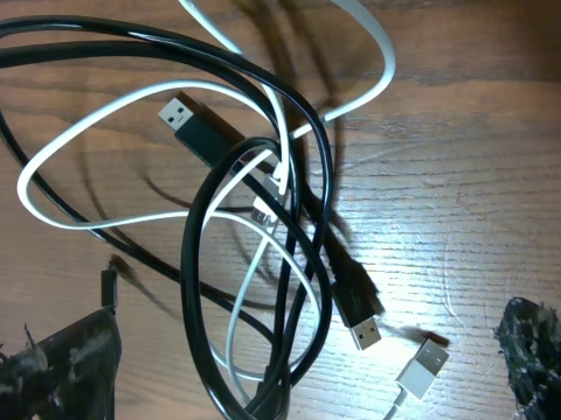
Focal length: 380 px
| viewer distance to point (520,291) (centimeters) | 15.5 |
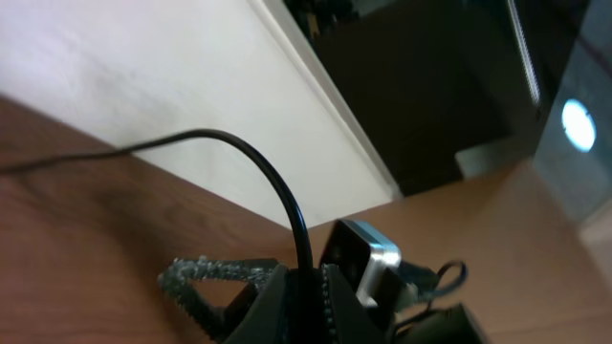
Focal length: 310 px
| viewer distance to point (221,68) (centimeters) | 44.6 |
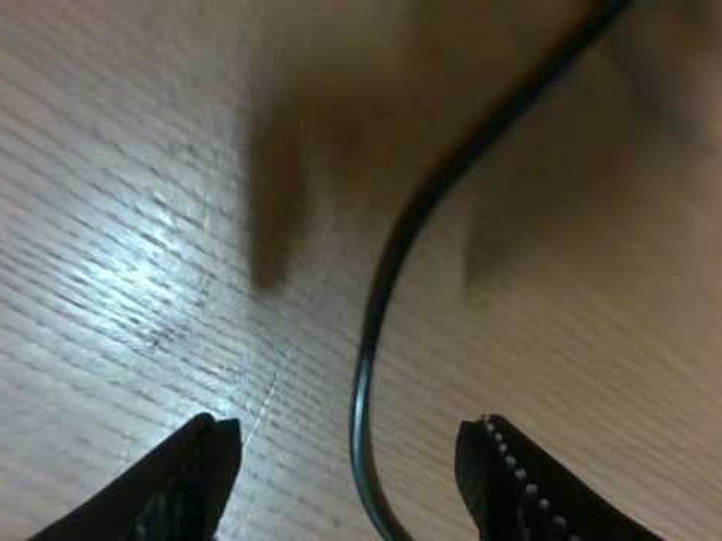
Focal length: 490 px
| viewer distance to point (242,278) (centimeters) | 11.8 |
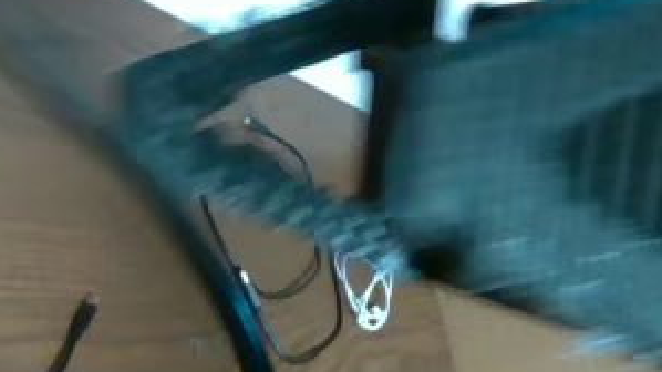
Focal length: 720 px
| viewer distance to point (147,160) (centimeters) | 12.9 |
